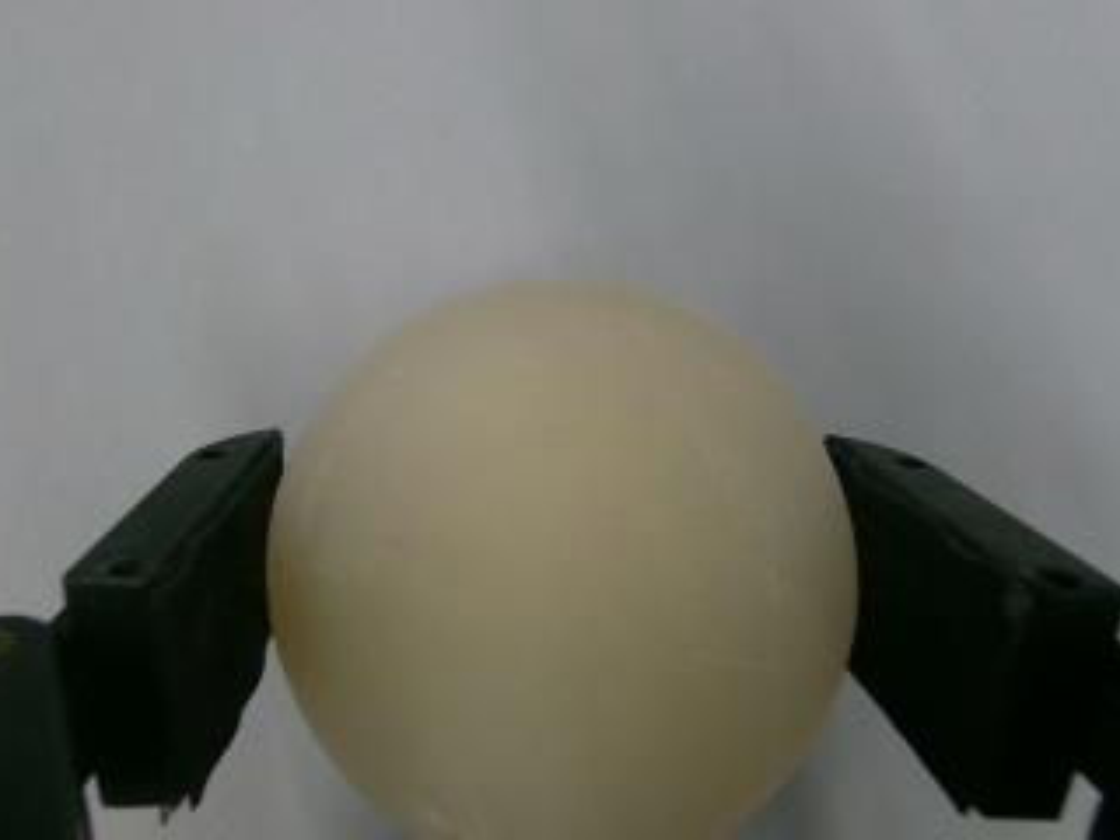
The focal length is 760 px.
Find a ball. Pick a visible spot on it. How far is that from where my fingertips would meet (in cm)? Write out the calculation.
Where the fingertips would meet: at (531, 464), depth ≈ 11.2 cm
Ball: at (561, 551), depth ≈ 7.1 cm
Forward = object depth − fingertip depth = 7.1 − 11.2 = -4.1 cm
Right of the fingertips ≈ 0.0 cm
Down from the fingertips ≈ 0.6 cm
Straight-line distance = √(forward² + right² + down²) = √((-4.1)² + 0.0² + 0.6²) = 4.1 cm
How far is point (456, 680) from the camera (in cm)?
7.2
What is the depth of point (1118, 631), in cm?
6.3
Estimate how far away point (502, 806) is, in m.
0.072
